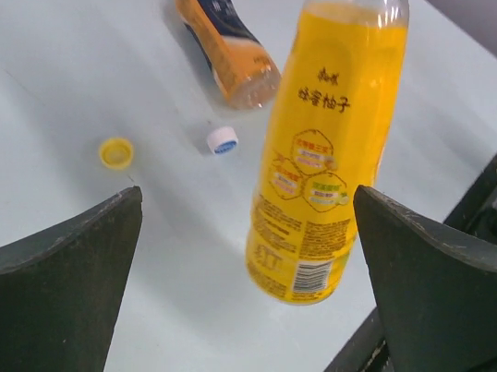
Looking at a transparency of this image from its reverse side, is the yellow cap at pixel <116, 150> to the right or left?
=> right
Of the two ends of the x-interval covering the yellow cap at pixel <116, 150> and the yellow bottle at pixel <333, 111>, which, left or right, is set by the yellow cap at pixel <116, 150>?
=> left
In the camera view, does sliding the white cap at pixel <222, 140> away from the yellow bottle at pixel <333, 111> mean moving it left or right?
=> left
